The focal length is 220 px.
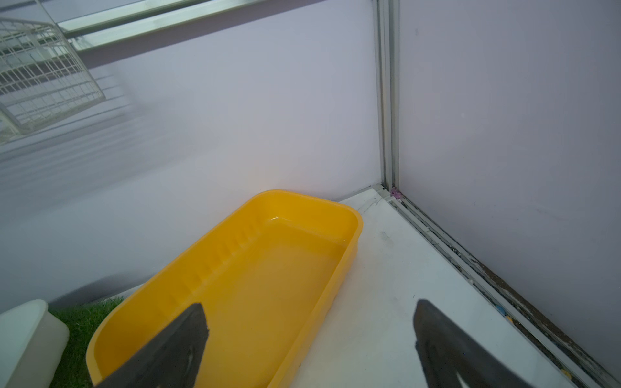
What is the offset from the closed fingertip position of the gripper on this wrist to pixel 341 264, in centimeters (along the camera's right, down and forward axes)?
(4.8, 4.5, 20.7)

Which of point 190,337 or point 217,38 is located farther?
point 217,38

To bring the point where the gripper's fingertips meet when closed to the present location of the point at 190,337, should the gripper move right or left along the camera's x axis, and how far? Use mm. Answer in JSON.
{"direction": "left", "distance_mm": 46}

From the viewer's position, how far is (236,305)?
35.4cm

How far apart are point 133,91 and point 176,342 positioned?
0.378 meters

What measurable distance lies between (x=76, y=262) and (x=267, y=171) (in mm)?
403

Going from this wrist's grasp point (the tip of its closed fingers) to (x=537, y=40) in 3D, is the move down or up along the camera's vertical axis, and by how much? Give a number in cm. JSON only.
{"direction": "up", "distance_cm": 18.0}

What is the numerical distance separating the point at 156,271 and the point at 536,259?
664 millimetres

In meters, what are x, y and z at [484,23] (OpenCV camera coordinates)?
(0.196, -0.170, 0.238)

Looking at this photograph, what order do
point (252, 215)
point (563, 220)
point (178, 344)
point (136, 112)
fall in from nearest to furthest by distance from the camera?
point (178, 344), point (563, 220), point (136, 112), point (252, 215)

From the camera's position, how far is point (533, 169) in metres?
0.244

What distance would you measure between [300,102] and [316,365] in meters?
0.383

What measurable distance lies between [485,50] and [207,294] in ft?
1.671

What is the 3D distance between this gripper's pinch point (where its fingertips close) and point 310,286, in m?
0.274

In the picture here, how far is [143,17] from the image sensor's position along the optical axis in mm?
276

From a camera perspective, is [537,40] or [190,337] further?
[537,40]

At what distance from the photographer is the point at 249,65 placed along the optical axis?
35.3 cm

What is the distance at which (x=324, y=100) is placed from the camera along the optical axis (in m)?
0.418

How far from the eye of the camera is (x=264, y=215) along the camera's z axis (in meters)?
0.479

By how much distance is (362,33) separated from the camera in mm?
381

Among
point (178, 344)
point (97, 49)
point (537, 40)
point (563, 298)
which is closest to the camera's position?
point (178, 344)

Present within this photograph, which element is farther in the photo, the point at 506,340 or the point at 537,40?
the point at 506,340

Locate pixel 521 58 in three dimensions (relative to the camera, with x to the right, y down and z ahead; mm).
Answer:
(217, -124, 219)

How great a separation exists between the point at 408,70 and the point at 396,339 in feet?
1.241

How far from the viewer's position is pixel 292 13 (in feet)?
1.110

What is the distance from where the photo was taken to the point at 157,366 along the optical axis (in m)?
0.067

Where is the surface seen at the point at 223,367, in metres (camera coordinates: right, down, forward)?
(-0.109, 0.217, 0.285)
